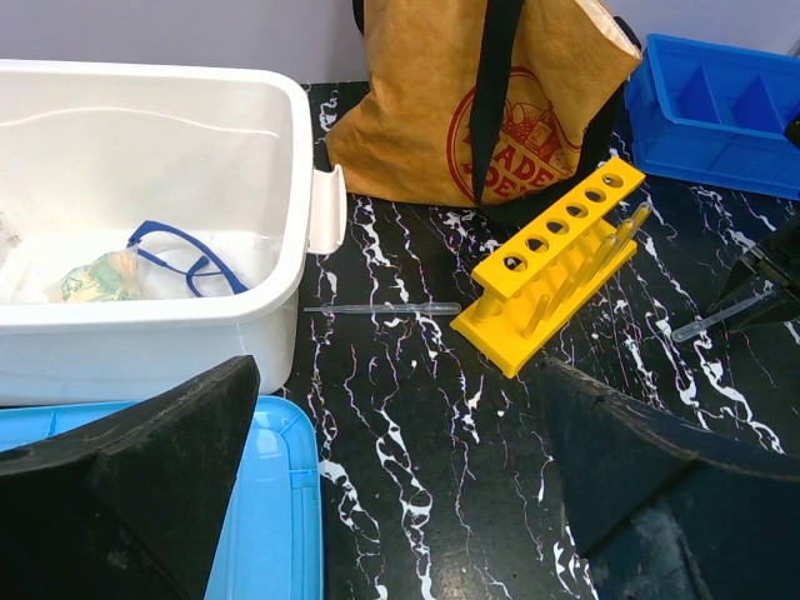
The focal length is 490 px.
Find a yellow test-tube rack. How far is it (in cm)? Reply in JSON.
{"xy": [551, 244], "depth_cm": 43.3}
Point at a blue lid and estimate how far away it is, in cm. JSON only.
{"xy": [268, 556], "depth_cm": 35.4}
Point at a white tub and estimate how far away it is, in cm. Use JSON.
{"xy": [113, 146], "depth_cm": 42.0}
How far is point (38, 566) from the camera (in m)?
0.064
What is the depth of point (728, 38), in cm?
76.0
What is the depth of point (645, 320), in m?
0.508
